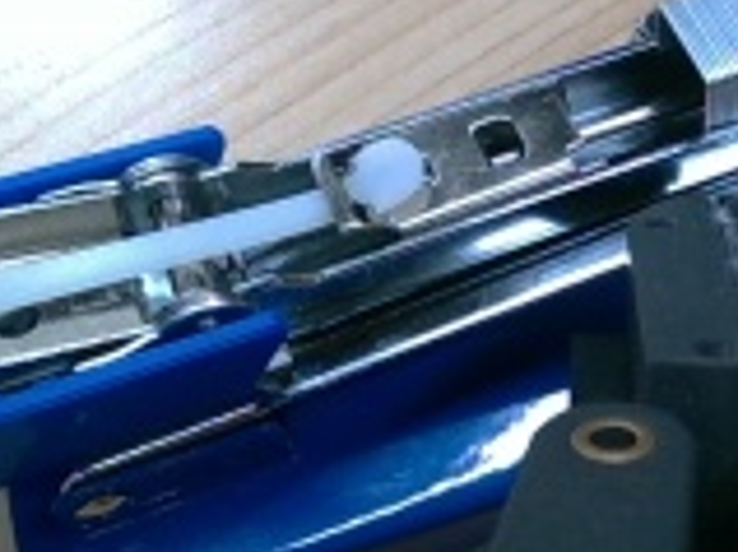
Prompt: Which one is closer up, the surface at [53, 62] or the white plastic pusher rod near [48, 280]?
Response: the white plastic pusher rod near [48, 280]

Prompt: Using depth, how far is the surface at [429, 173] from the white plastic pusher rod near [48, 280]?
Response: about 3.5 centimeters

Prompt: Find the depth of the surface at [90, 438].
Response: about 9.6 centimeters

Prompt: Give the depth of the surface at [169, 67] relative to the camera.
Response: about 15.6 centimeters

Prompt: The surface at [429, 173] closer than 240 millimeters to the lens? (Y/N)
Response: Y

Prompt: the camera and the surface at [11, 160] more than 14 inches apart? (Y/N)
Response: N

